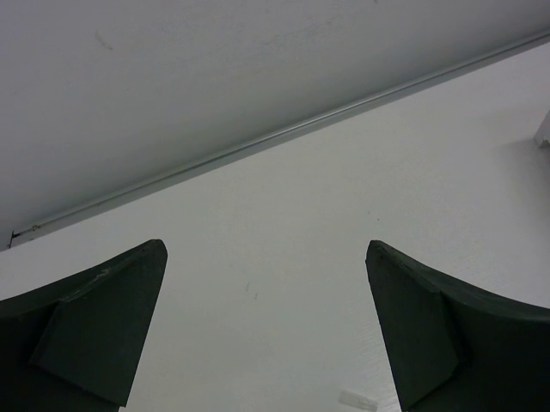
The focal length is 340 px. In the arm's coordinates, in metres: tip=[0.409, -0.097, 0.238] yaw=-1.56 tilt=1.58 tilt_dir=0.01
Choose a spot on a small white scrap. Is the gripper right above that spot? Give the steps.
Small white scrap: at (348, 398)
Where the gripper would land: (316, 379)
Offset right in the image ≈ 0.028 m
Offset up in the image ≈ -0.018 m
Image right, in the arm's axes = (cos(yaw), sin(yaw)) = (cos(-1.56), sin(-1.56)) = (0.011, -1.000)
Image up, in the arm's axes = (-sin(yaw), cos(yaw)) = (1.000, 0.011)
Move = offset right · image right + offset up · image up = 0.028 · (0.011, -1.000) + (-0.018) · (1.000, 0.011) = (-0.018, -0.028) m
Goal = tip + move = (0.409, -0.097) + (-0.018, -0.028) = (0.391, -0.125) m
Length of the move = √((-0.018)² + (-0.028)²) = 0.033 m
Lined up (within 0.02 m)? 0.033 ≥ 0.02, so no
